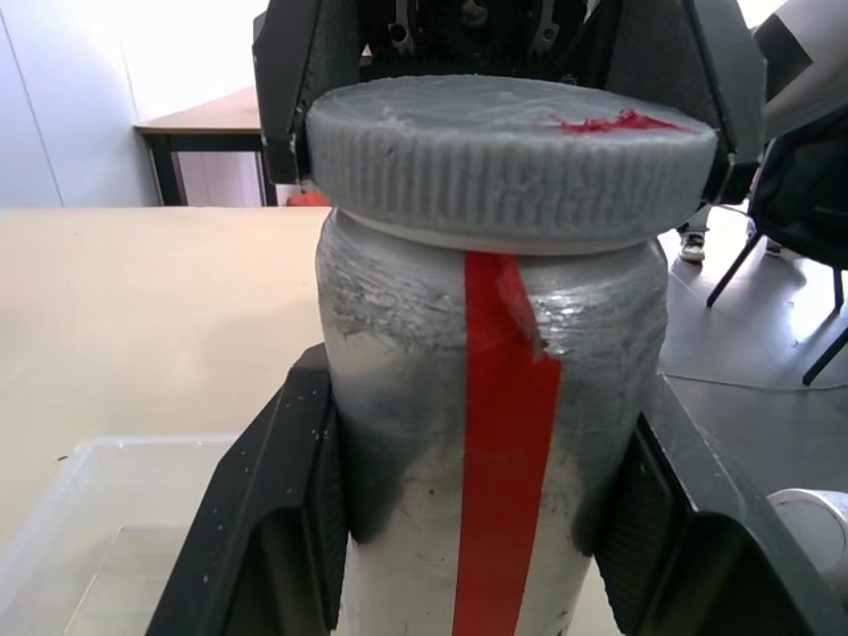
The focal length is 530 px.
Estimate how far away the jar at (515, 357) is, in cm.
6.5
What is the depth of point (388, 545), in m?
0.073
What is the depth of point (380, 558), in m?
0.075
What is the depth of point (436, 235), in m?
0.054
